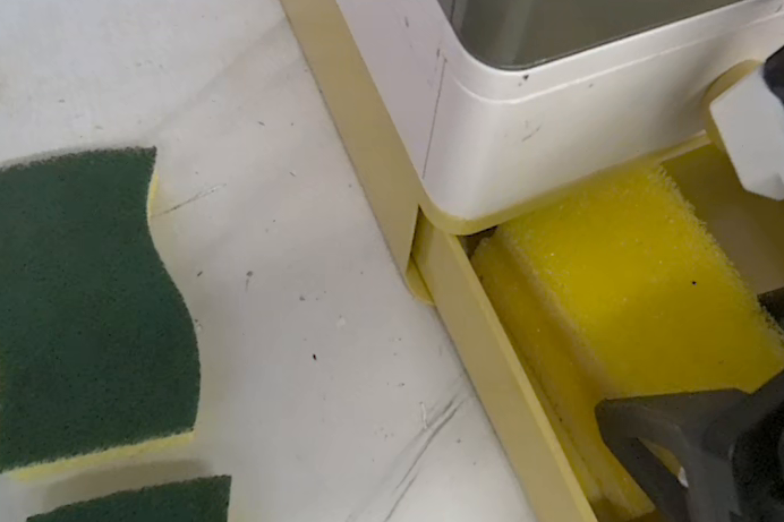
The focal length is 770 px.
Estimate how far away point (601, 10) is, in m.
0.183
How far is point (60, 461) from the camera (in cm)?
26.4
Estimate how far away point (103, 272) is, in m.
0.285
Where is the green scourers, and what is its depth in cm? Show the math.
Position in the image: (83, 309)
Endpoints: (57, 154), (100, 453)
Span in pixels = sqrt((100 - 57)^2 + (453 - 154)^2) = 302 px
Real span ≈ 11.2 cm
Depth = focal length * real span / span in pixels = 770 * 11.2 / 302 = 28.6 cm
